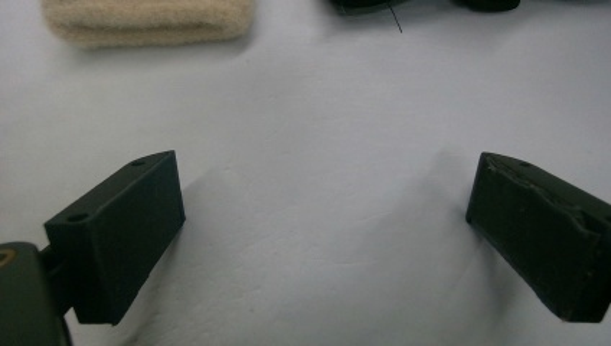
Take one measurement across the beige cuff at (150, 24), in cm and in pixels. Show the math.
Actual span: about 7.1 cm
Edges: (46, 24), (251, 24)
Span in pixels = 251 - 46 = 205 px
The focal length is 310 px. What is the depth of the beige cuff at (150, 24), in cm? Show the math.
Distance = focal length * actual span / span in pixels = 310 * 7.1 / 205 = 10.7 cm
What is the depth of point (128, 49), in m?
0.125
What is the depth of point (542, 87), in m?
0.124
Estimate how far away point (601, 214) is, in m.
0.056
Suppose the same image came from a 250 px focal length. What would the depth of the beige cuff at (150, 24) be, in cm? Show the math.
Distance = focal length * actual span / span in pixels = 250 * 7.1 / 205 = 8.7 cm
